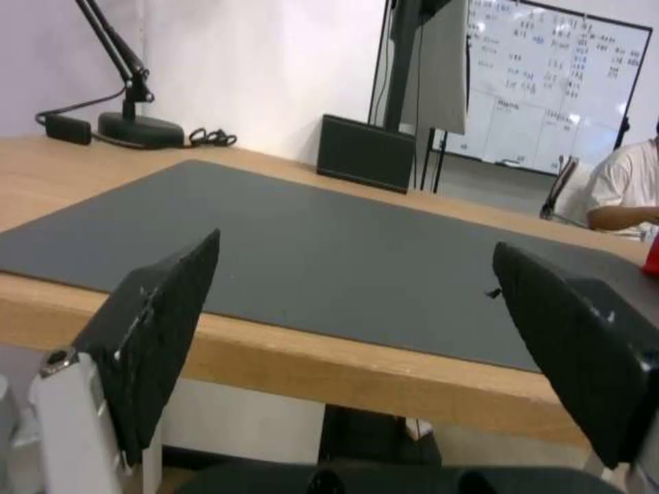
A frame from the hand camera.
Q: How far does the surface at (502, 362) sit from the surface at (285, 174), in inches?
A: 19.3 in.
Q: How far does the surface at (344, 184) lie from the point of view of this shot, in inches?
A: 26.9 in.
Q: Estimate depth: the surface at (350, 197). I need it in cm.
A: 56.1 cm.
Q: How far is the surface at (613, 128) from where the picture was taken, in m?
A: 2.825 m.
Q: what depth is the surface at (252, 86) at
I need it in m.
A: 0.793 m.
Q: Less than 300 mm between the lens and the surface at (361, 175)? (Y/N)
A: N.
